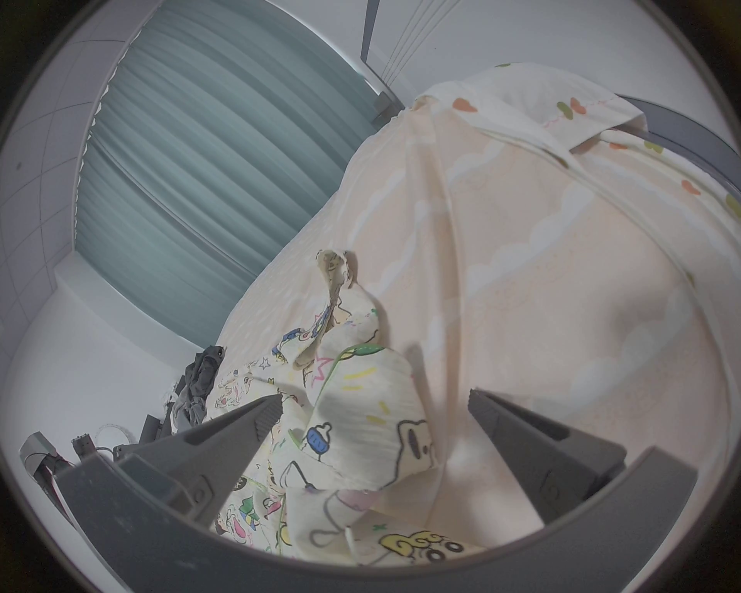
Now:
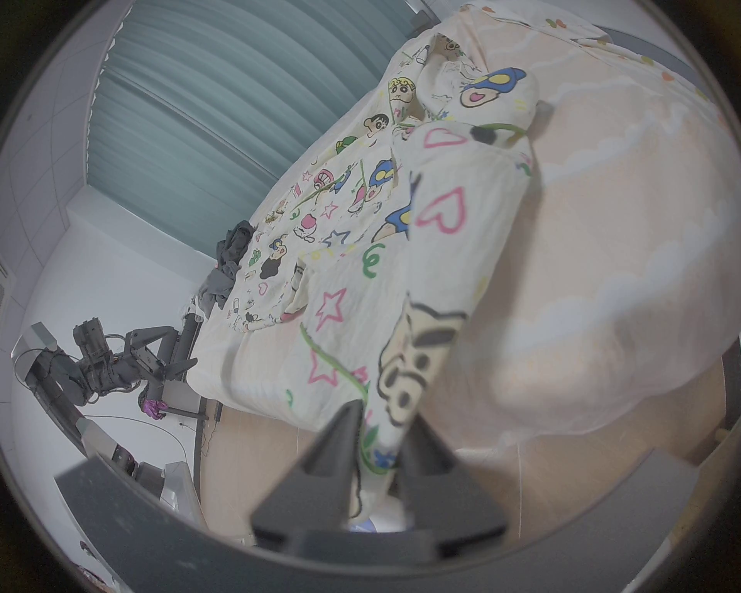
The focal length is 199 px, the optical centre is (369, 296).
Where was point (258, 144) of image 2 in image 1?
[233, 240]
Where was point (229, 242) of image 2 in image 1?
[196, 372]
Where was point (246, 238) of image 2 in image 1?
[213, 369]
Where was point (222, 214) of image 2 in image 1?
[201, 304]
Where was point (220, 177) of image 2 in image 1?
[198, 269]
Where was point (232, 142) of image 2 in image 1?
[207, 236]
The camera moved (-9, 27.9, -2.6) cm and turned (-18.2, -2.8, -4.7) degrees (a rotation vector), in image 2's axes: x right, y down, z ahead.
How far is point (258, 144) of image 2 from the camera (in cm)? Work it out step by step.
Same point in image 1: (233, 240)
Lens distortion: too large to triangulate
Depth by eye ≈ 128.4 cm
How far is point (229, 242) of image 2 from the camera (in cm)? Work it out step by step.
Same point in image 1: (196, 372)
Lens distortion: too large to triangulate
Depth by eye ≈ 75.2 cm
